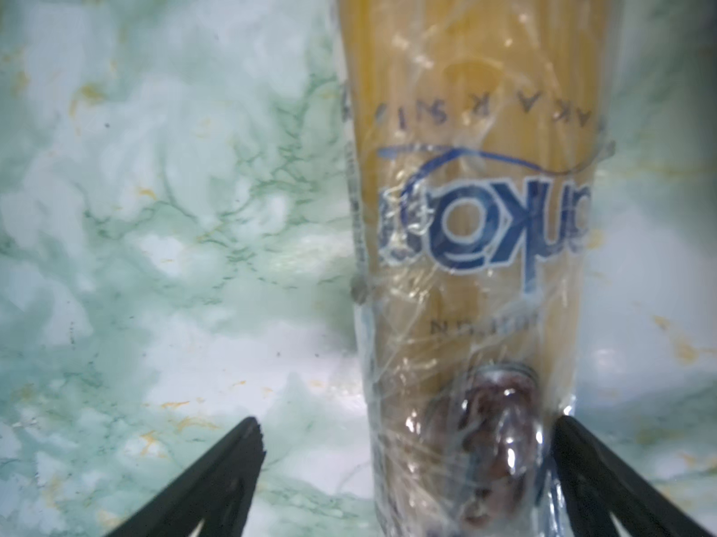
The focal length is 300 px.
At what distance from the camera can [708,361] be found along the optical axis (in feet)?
0.241

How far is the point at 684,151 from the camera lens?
0.067 meters

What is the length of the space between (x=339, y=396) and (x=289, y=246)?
0.057 m

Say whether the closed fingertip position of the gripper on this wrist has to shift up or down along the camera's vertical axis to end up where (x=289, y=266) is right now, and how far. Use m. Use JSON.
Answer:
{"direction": "up", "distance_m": 0.050}

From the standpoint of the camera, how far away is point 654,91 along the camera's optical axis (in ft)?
0.221

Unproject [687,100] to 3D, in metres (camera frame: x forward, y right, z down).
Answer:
(0.065, 0.084, -0.040)

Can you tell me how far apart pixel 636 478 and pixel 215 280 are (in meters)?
0.140

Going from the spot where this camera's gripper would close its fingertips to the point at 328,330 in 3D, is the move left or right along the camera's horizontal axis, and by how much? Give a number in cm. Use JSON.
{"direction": "left", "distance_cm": 2.4}

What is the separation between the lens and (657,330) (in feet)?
0.252

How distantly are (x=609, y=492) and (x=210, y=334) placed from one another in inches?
5.46

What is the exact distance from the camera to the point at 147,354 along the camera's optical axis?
0.149 meters

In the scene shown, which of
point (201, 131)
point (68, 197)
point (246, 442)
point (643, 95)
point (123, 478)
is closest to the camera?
point (643, 95)

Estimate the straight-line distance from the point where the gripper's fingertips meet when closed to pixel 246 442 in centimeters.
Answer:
4.6

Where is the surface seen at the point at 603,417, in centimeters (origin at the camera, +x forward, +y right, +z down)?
(8.6, 7.8, 4.4)

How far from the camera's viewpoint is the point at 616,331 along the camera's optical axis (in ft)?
0.265

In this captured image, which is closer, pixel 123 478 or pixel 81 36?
pixel 81 36

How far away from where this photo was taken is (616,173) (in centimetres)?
7.3

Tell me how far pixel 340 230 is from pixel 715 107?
10.7 centimetres

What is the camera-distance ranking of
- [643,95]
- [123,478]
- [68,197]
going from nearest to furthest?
1. [643,95]
2. [68,197]
3. [123,478]

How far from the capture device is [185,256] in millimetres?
130

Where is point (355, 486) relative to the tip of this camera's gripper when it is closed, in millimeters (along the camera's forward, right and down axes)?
(30, -14, 33)

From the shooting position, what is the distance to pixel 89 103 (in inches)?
5.15

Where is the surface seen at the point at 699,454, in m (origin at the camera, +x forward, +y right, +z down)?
(0.079, 0.103, 0.053)

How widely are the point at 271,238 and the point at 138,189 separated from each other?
0.061 m

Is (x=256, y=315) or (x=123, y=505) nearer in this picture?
(x=256, y=315)

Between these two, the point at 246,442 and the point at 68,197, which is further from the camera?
the point at 68,197
